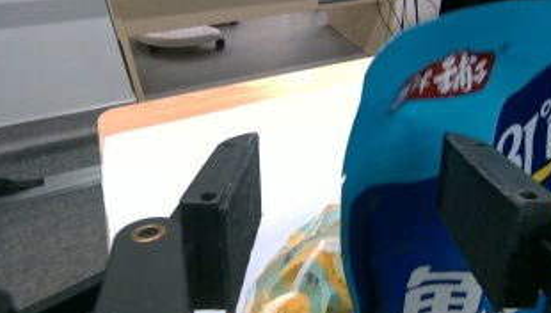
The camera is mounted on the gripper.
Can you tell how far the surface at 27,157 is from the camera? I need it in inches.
Its depth is about 56.3 in.

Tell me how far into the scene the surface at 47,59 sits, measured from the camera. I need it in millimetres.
1350 mm or so.

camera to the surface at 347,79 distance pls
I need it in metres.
0.609 m from the camera.

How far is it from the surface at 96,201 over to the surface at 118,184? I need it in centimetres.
About 92.8 cm, straight-line.

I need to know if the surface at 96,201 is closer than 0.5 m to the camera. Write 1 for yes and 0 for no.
0

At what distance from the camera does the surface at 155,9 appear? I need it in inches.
It's 55.6 in away.

